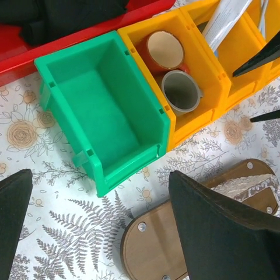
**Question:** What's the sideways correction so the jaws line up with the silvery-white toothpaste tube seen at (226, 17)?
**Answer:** Right: 202 millimeters.

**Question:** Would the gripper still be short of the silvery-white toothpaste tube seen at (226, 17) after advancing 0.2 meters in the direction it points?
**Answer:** Yep.

